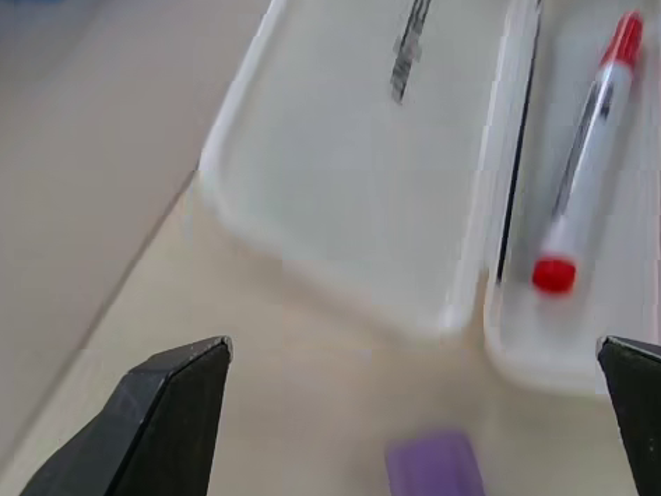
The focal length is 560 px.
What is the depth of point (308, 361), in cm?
19.6
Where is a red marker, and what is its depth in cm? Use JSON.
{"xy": [562, 250], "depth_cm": 18.3}
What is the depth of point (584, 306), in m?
0.180
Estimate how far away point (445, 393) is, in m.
0.180
